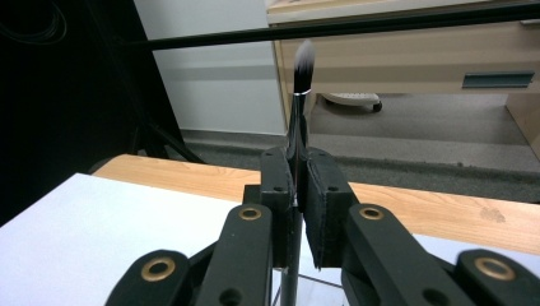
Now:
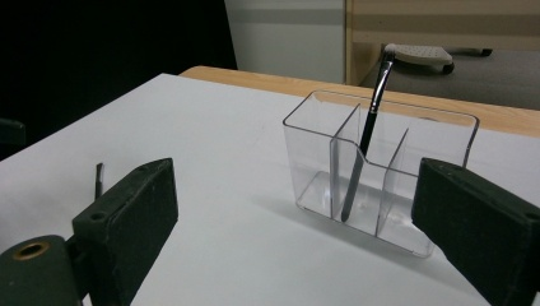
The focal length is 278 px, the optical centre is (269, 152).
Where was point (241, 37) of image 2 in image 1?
[177, 95]
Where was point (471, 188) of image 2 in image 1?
on the gripper
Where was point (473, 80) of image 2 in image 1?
[400, 116]
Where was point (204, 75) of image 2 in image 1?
[126, 170]
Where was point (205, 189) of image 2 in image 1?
out of view
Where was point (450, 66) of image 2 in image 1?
[378, 105]
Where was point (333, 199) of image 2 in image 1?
out of view
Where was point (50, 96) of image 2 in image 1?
out of view
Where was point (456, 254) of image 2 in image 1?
on the gripper
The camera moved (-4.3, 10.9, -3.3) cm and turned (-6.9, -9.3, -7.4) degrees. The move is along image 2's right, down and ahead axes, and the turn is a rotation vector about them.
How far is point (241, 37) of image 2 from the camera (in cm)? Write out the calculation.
In image 1: (177, 95)
Lens distortion: small
With the camera's turn undone = (177, 95) rotated by (6.9, 9.3, 7.4) degrees = (233, 53)
Shift in y = 53 - 37 = 16 px
Pixels from centre = 53 - 152 = -99 px
Depth = (focal length * move down - pixels from centre * move ahead) / shift = (278 * 10.9 - (-99) * (-3.3)) / 16 = (3030.2 - 326.7) / 16 = 2703.5 / 16 = 169.0 cm
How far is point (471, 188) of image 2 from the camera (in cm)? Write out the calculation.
In image 1: it moves with the camera, so can't triangulate
Estimated depth ≈ 7.5 cm
